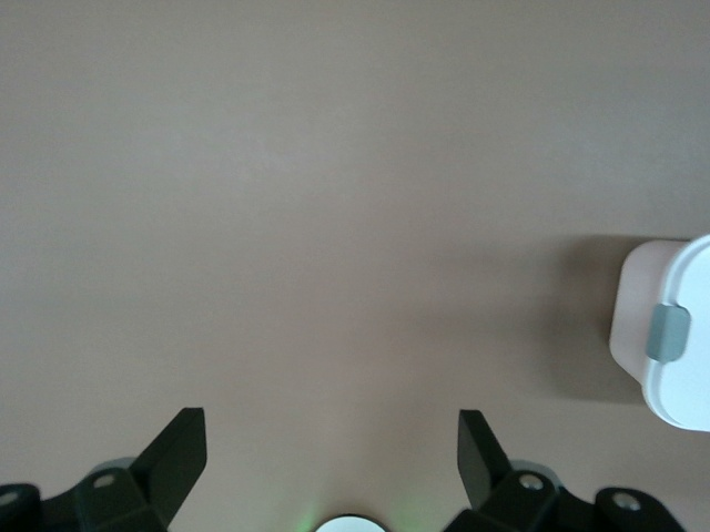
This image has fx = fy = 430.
Prompt: What is the direct line distance between the box at (x=677, y=333) and the spot at (x=659, y=446)? (in metres)
Response: Approx. 0.304 metres.

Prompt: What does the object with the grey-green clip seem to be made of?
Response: It seems to be made of plastic.

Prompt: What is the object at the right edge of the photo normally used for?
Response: It looks like a lidded container, which is normally used for storing things such as food.

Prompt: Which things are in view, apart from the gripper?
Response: A pale lidded container and a plain surface.

